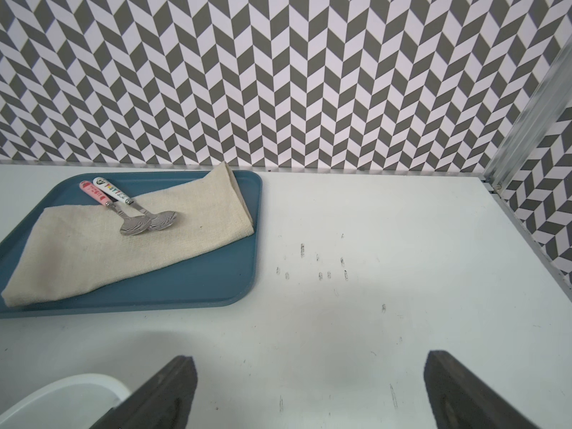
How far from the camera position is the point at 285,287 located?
10.76 inches

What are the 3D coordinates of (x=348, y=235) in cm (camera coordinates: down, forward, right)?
(2.8, 32.9, 8.7)

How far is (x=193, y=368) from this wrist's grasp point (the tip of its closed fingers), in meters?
0.044

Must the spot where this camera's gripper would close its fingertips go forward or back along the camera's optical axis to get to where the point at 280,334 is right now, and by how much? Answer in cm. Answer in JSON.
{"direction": "forward", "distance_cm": 14.4}

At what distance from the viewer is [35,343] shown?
23.2 centimetres

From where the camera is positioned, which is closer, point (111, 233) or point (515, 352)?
point (515, 352)

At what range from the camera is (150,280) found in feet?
0.881

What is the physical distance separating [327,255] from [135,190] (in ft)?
1.017

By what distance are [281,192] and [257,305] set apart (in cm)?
18.5

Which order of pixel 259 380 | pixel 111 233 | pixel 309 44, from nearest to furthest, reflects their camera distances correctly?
pixel 259 380 → pixel 111 233 → pixel 309 44

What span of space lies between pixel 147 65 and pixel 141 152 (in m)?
0.143

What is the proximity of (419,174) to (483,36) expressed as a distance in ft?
0.666

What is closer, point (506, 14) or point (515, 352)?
point (515, 352)

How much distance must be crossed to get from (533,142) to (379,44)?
299mm

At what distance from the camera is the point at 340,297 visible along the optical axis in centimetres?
26.7

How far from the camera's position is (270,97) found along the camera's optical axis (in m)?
0.383

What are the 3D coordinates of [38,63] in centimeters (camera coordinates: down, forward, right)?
(-20.0, 35.9, -35.3)

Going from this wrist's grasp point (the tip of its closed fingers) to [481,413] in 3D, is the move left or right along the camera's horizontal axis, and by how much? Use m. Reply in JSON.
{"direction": "right", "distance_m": 0.045}

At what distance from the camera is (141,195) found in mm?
361

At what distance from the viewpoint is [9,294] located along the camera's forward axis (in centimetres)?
23.4

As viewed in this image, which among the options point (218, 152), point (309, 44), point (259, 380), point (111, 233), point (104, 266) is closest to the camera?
point (259, 380)

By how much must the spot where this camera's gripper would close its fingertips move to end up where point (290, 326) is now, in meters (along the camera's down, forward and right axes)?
(0.054, 0.150, 0.002)

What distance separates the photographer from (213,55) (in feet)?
1.150

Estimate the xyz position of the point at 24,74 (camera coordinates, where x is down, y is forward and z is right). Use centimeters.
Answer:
(-19.0, 36.8, -38.3)

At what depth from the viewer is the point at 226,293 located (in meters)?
0.260

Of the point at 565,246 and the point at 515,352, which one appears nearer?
the point at 515,352
